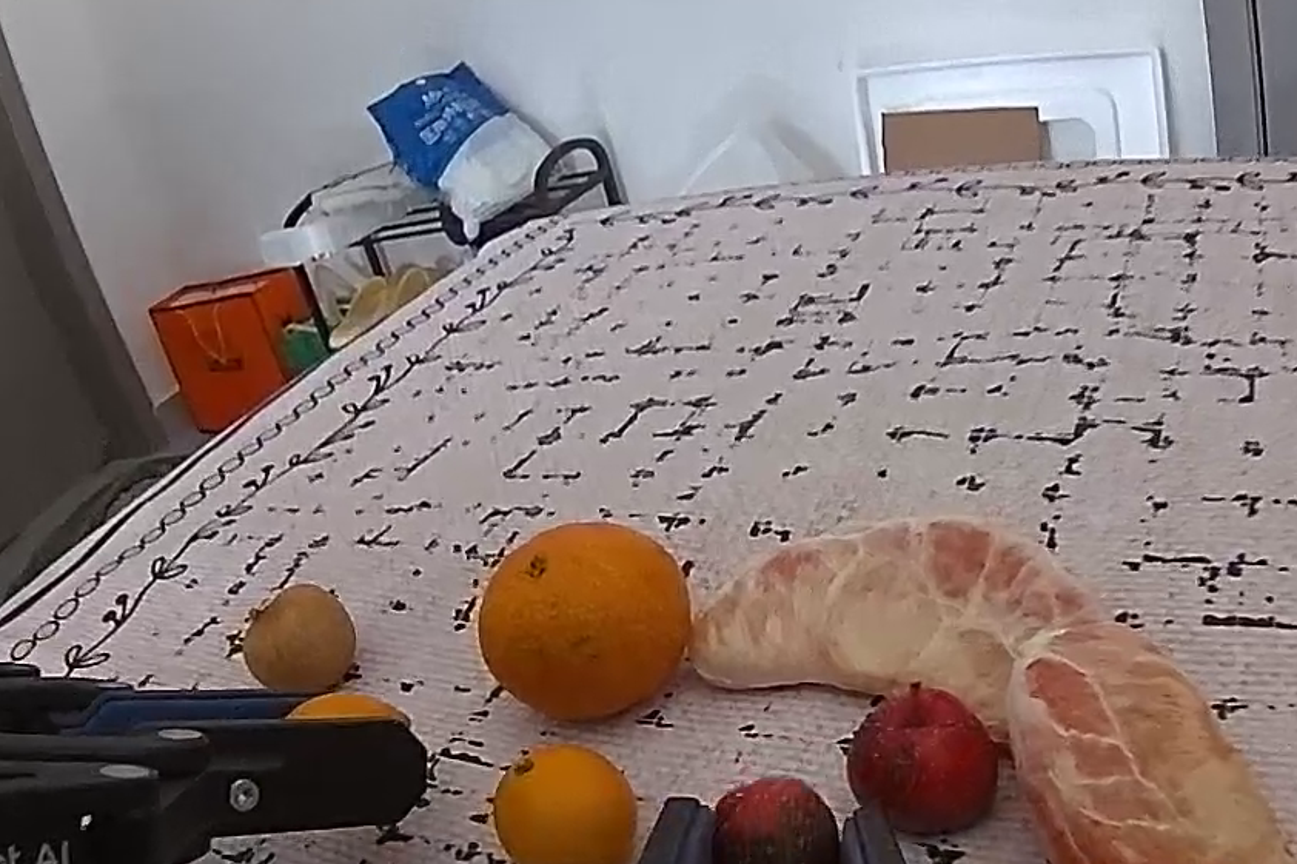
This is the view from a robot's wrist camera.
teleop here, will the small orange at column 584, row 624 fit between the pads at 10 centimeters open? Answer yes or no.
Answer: Yes
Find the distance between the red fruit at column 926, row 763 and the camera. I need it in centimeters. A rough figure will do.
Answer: 18 centimeters
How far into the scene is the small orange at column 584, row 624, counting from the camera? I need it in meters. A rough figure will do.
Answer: 0.22 meters
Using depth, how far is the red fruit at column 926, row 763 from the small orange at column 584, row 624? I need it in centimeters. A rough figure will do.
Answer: 7 centimeters
